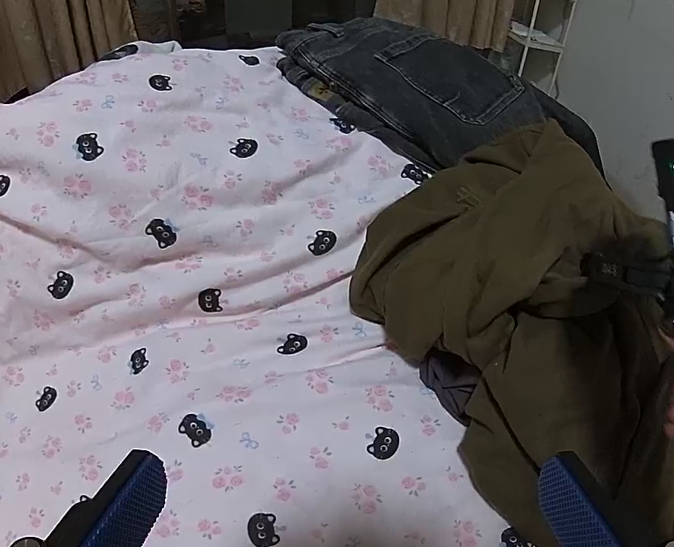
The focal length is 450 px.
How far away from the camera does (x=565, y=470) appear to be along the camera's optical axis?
9.0 centimetres

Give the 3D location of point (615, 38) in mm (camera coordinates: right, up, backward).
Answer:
(942, 851, -1153)

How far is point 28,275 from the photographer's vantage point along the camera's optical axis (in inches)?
15.89

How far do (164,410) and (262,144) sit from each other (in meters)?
0.306

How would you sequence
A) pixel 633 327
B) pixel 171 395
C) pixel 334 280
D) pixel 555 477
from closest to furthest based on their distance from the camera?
1. pixel 555 477
2. pixel 633 327
3. pixel 171 395
4. pixel 334 280

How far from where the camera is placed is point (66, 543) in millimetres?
65

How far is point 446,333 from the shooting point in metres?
0.385

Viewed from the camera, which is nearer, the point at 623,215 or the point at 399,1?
the point at 623,215

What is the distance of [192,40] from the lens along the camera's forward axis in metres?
1.479

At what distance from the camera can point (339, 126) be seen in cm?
52.8

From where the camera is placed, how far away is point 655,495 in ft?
0.922

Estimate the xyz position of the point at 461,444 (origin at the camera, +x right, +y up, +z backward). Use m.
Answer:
(0.115, -0.155, -0.373)

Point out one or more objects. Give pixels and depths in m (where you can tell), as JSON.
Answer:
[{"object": "pink cat-print cover", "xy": [144, 303], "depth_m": 0.452}, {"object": "olive green garment", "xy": [498, 290], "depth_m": 0.352}, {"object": "white wire shelf", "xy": [549, 0]}]

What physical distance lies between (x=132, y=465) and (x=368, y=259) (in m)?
0.385

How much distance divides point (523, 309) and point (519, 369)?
51 millimetres

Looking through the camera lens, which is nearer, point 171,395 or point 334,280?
point 171,395

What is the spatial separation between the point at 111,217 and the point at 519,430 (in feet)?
1.443

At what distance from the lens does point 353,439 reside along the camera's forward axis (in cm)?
39.0
